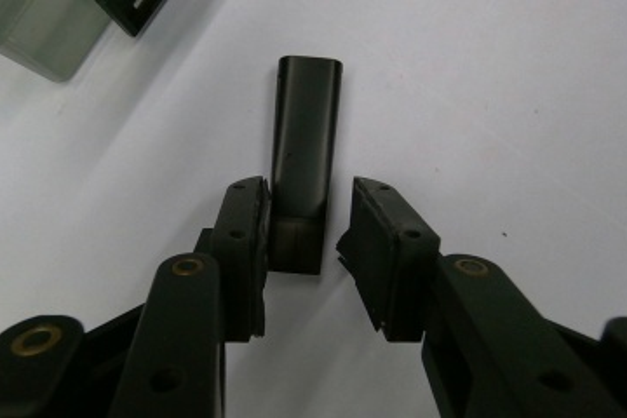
### If you measured the black bar at 309,79 with a tape, what would you get along its longest side?
6.0 cm

### Width across the black bar at 309,79, please.
1.6 cm

